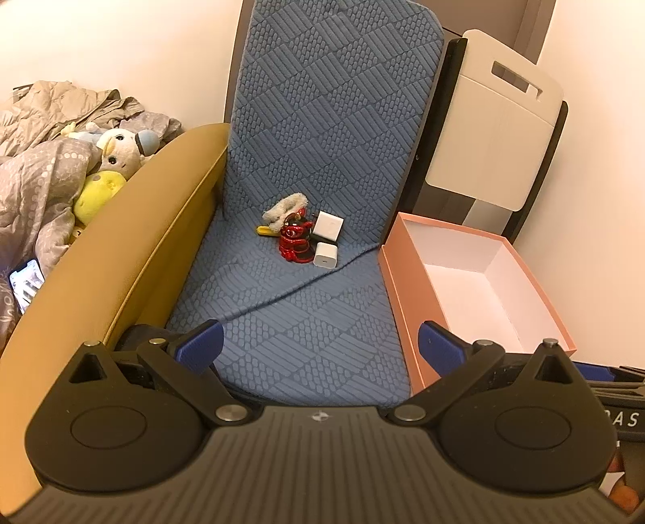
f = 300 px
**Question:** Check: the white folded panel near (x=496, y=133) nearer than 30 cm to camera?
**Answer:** no

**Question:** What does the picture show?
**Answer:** A gripper faces a blue quilted seat with a few small items on it, beside a mustard-yellow armrest, an open pink box and a bed with plush toys.

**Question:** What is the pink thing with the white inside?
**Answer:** It is an open, empty box.

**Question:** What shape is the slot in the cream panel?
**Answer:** Long with rounded ends

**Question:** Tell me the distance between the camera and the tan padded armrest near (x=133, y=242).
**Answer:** Roughly 30.6 cm from the viewpoint.

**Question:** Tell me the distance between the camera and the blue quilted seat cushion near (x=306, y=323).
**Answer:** The blue quilted seat cushion near (x=306, y=323) sits about 46.8 cm away.

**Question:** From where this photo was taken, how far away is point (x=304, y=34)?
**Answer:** Its depth is about 42.6 cm.

